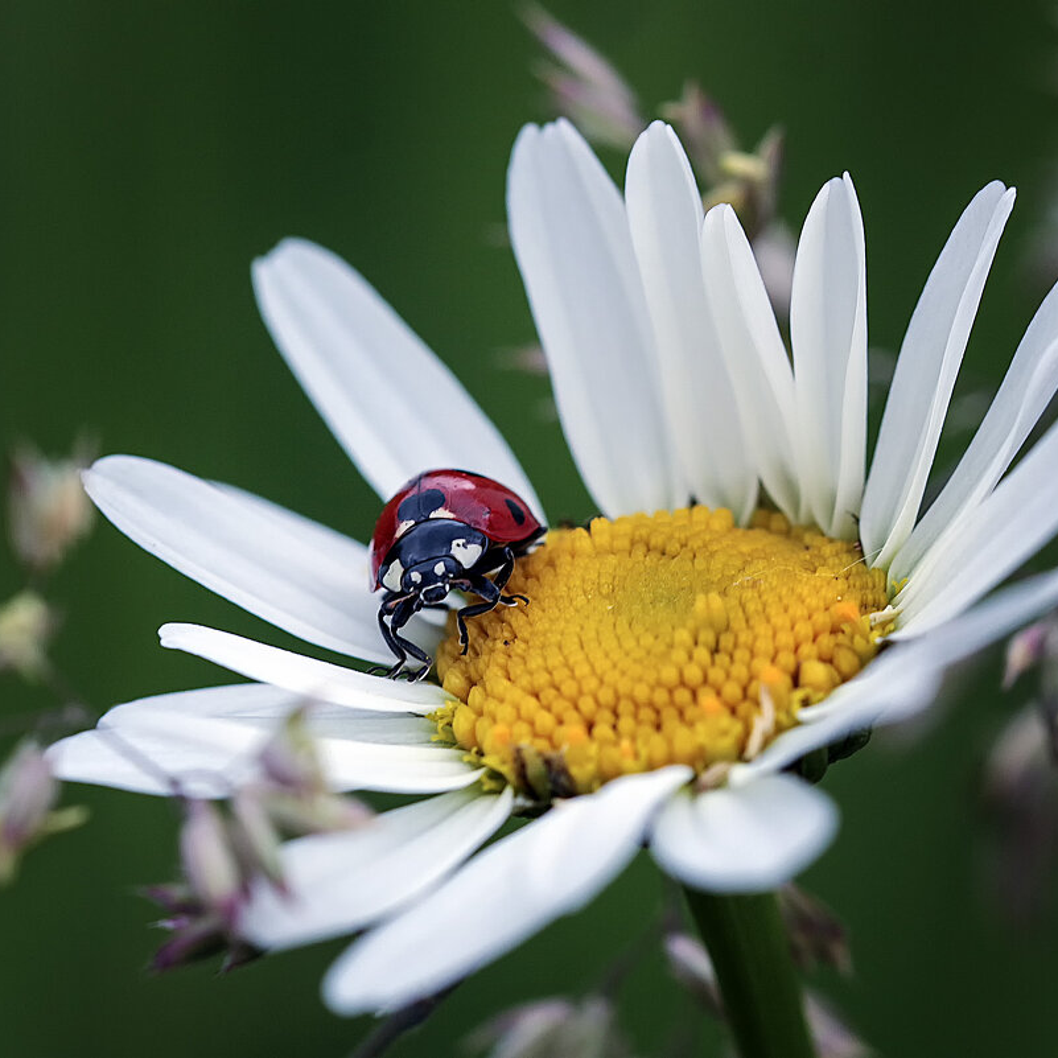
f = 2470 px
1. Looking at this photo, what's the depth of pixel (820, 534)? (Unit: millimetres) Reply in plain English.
The depth of pixel (820, 534) is 89 millimetres.
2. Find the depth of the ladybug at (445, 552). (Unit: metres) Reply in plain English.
The estimated depth of the ladybug at (445, 552) from the camera is 0.088 metres.
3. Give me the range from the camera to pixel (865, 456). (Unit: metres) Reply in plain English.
Pixel (865, 456) sits 0.088 metres from the camera.
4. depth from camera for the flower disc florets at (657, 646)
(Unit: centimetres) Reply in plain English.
Along the camera's viewing axis, the flower disc florets at (657, 646) is 8.4 centimetres out.
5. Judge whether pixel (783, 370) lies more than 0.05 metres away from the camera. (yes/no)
yes
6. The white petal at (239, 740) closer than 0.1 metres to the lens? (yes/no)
yes
